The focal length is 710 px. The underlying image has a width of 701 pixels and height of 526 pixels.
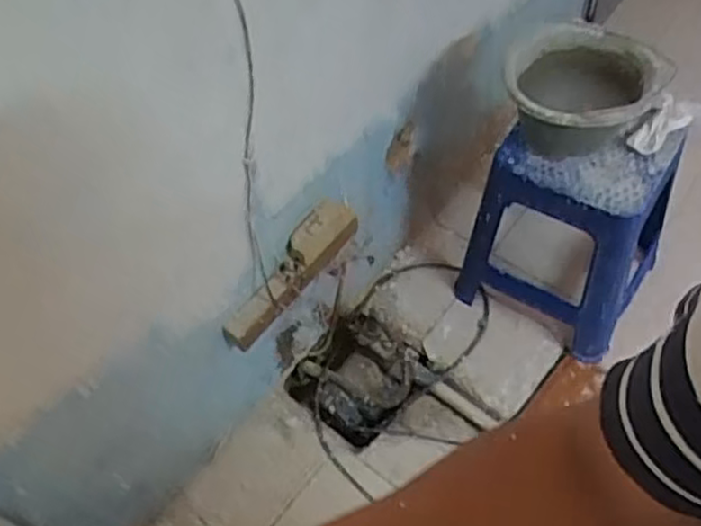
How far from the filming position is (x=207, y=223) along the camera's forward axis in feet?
3.555

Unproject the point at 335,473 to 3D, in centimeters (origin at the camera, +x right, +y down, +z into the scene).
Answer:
(-3.2, 42.7, 146.9)

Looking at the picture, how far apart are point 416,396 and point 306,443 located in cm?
25.0

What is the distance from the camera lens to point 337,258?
4.783ft

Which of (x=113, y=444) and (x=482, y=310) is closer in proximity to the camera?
(x=113, y=444)

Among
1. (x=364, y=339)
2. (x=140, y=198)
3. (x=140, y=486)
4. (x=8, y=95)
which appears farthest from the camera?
(x=364, y=339)

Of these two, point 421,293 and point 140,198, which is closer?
point 140,198

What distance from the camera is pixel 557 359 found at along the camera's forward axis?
1.562 meters

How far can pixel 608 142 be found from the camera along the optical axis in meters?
1.303

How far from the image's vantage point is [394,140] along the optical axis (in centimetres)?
140.6

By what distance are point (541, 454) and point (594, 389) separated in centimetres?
120.7

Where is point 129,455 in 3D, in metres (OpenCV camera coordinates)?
(-0.381, 0.330, 1.221)

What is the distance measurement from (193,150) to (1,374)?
0.392 meters

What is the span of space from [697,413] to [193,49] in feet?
2.501

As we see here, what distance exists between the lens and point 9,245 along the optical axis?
85.0 centimetres

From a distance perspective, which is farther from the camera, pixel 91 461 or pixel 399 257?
pixel 399 257

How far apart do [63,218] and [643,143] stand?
101.1cm

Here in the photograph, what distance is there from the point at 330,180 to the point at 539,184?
0.375 meters

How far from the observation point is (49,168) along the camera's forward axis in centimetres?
86.5

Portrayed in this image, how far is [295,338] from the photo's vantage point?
1.500 meters

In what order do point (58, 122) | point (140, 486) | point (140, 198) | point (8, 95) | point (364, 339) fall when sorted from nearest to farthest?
point (8, 95) < point (58, 122) < point (140, 198) < point (140, 486) < point (364, 339)

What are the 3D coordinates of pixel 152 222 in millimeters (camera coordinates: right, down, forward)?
(-290, -59, 1028)

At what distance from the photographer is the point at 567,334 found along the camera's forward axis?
1537 millimetres
